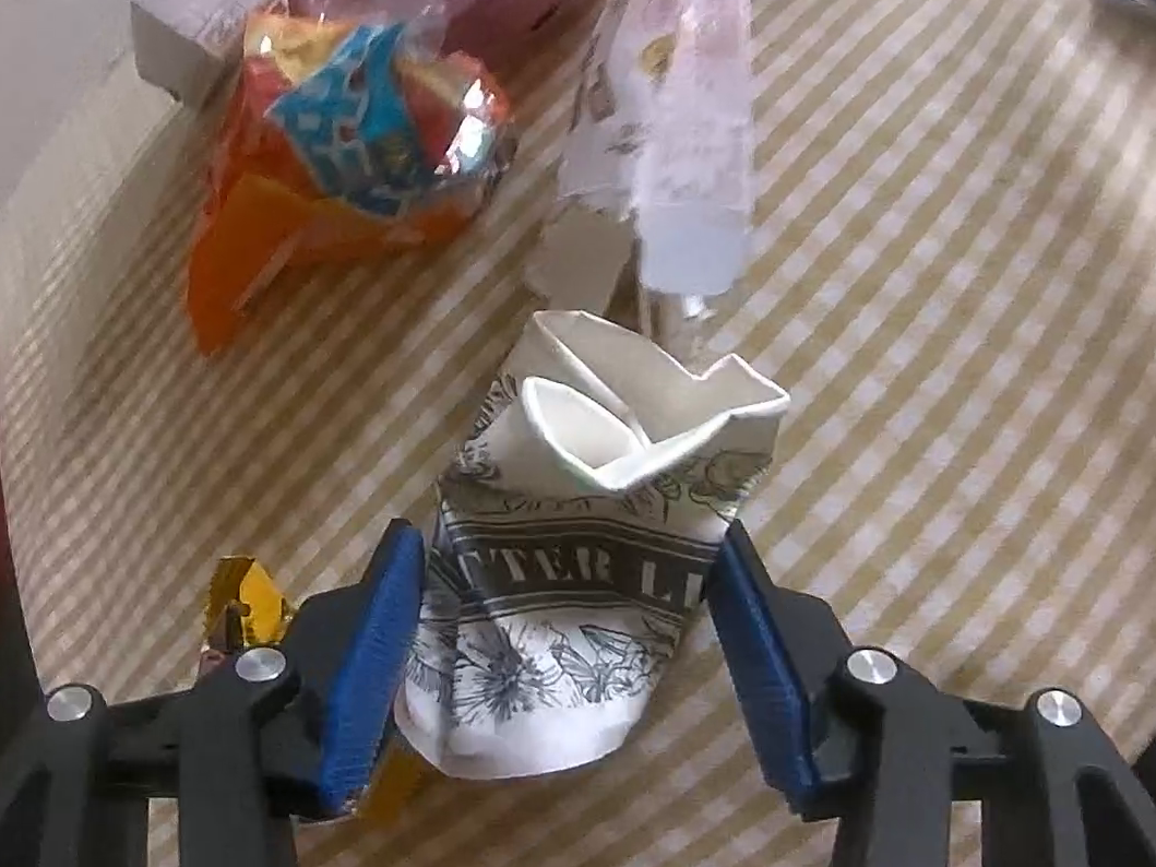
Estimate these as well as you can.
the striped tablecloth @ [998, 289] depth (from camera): 126 mm
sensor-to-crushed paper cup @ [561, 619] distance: 110 mm
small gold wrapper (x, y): [243, 588]
